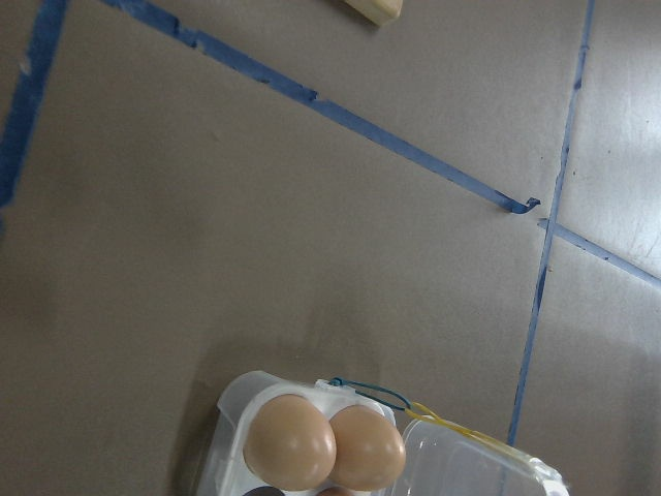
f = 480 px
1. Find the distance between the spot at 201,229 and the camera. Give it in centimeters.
About 24.4 cm
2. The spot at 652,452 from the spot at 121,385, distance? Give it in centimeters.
About 67.8 cm
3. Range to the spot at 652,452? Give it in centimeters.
About 61.9 cm
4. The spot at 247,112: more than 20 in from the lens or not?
No
